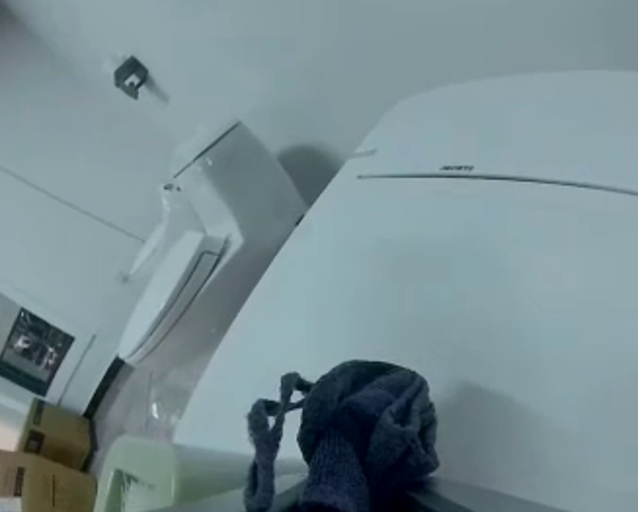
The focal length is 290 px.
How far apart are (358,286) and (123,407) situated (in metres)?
2.26

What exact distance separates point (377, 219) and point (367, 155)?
14.0cm

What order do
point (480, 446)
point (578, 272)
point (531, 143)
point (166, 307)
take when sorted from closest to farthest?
point (480, 446), point (578, 272), point (531, 143), point (166, 307)

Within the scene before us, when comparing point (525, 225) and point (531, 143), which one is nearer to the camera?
point (525, 225)

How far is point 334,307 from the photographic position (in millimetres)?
238

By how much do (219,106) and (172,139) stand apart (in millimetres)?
830

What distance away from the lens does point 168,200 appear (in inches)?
61.96

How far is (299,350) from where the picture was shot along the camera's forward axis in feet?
0.77

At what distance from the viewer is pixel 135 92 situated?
121.9cm

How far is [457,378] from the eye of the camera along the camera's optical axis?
0.452 feet

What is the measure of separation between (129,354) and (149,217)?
1777 mm

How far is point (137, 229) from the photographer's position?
2186 millimetres

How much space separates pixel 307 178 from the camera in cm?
111.5

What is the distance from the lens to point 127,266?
2.19 m

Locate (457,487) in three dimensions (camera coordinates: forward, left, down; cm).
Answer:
(6.7, -4.3, 7.1)

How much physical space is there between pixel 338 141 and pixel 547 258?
74.3 centimetres

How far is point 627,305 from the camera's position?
0.10 meters

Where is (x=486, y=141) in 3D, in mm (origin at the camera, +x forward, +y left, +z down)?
(249, -151, -113)

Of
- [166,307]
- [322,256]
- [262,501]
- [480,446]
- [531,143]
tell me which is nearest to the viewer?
[262,501]

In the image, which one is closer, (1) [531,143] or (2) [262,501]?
(2) [262,501]

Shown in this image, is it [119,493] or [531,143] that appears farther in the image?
[531,143]

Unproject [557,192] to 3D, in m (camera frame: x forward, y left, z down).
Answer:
(0.169, -0.160, -0.052)

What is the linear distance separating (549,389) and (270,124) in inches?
40.52
